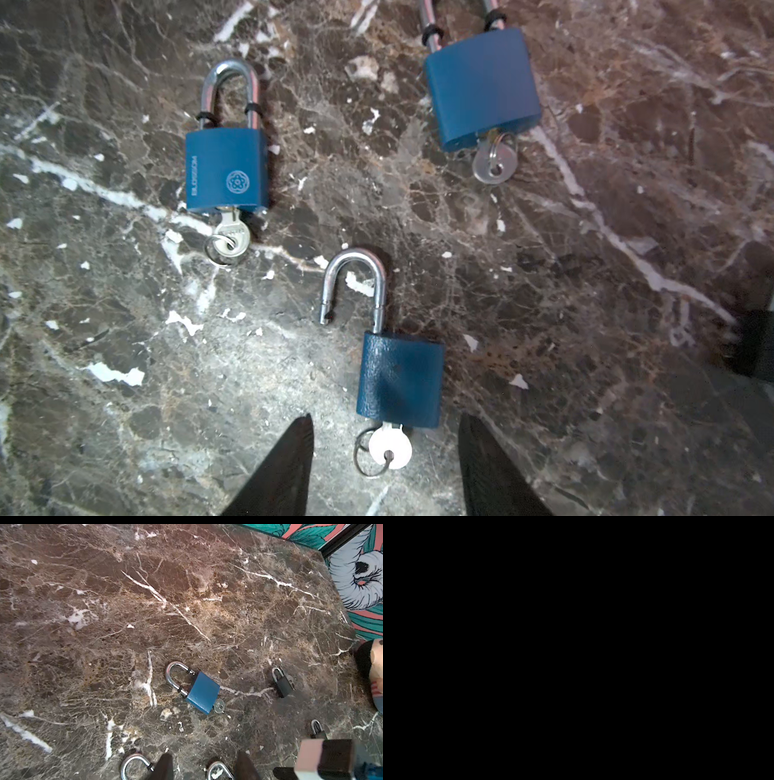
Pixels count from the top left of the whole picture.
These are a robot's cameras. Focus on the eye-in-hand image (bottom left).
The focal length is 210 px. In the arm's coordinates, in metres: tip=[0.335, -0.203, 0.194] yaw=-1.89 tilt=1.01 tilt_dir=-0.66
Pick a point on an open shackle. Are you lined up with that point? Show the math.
Open shackle: at (216, 779)
Going straight down, the gripper lands at: (124, 759)
Offset right in the image ≈ 0.124 m
Offset up in the image ≈ -0.023 m
Image right, in the arm's axes = (cos(yaw), sin(yaw)) = (cos(-1.89), sin(-1.89)) = (-0.314, -0.949)
Image up, in the arm's axes = (-sin(yaw), cos(yaw)) = (0.949, -0.314)
Move = offset right × image right + offset up × image up = 0.124 × (-0.314, -0.949) + (-0.023) × (0.949, -0.314) = (-0.061, -0.110) m
Target = tip + move = (0.335, -0.203) + (-0.061, -0.110) = (0.274, -0.313) m
Distance to move = √((-0.061)² + (-0.110)²) = 0.126 m
Lined up (within 0.02 m)? 0.126 ≥ 0.02, so no
